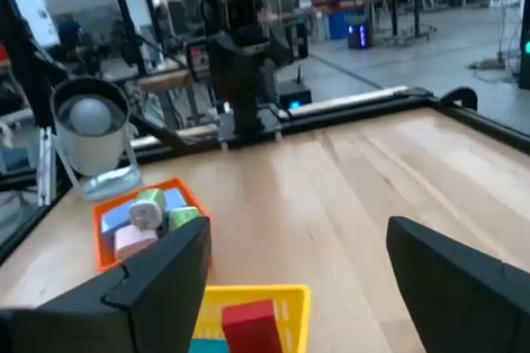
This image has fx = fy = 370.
What translation of the gripper, in its own frame, lands the fingertips on the red block located at (250, 328)? Roughly is fine. It may not be in the frame, in which case answer "can't see it".
Answer: Left 0.02 m, down 0.12 m and forward 0.08 m.
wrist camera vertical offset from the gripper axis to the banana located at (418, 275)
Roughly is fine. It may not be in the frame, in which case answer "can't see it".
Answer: can't see it
